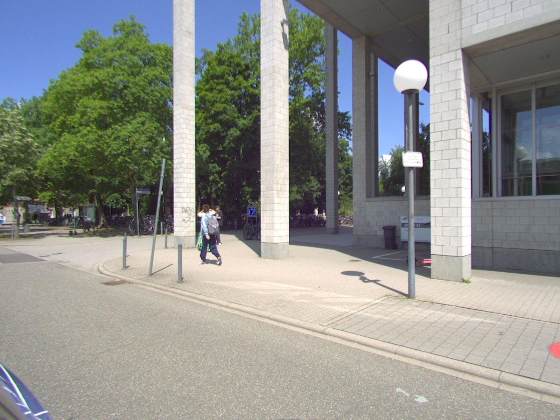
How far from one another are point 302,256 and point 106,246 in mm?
10627

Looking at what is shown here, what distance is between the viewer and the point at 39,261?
12010mm

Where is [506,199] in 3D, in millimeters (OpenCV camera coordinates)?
(5775, -267, 8721)

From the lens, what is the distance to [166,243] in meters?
18.0

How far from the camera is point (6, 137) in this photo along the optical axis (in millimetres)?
20490

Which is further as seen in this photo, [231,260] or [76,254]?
[76,254]

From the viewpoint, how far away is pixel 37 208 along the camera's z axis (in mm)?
69302

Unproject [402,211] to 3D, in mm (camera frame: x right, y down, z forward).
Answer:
(4850, 42, 13686)

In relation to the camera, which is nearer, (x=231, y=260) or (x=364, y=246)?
(x=231, y=260)

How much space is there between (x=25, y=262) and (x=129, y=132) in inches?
385

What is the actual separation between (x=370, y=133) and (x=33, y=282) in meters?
12.8

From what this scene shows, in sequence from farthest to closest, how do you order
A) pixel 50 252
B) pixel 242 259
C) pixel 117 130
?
pixel 117 130
pixel 50 252
pixel 242 259

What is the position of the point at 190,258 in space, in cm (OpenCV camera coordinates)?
(-290, 152, 1139)

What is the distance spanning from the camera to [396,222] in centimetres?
1385

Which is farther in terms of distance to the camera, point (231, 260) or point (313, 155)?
point (313, 155)

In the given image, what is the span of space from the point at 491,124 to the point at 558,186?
2246 millimetres

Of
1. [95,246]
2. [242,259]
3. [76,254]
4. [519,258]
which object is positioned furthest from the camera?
[95,246]

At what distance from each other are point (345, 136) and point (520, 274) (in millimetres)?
25788

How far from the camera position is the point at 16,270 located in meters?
10.0

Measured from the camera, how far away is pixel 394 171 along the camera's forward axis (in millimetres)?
56931

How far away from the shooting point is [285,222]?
1105 centimetres

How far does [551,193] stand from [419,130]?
11.7m

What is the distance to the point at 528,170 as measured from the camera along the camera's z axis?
903cm
